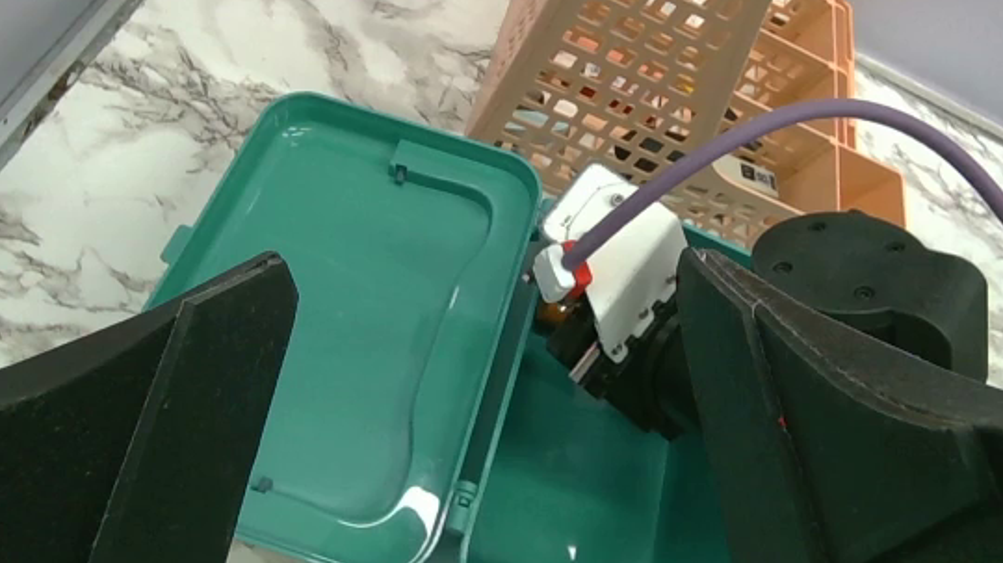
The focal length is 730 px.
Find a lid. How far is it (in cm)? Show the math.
Position in the image: (398, 222)
Endpoints: (257, 543), (385, 118)
Size in the image = sqrt((385 - 257)**2 + (543 - 118)**2) = 444 px
Actual size ~ 21.6 cm
Distance = focal length * actual size / size in the image = 730 * 21.6 / 444 = 35.5 cm
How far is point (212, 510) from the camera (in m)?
0.109
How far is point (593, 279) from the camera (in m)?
0.302
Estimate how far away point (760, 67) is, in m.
0.612
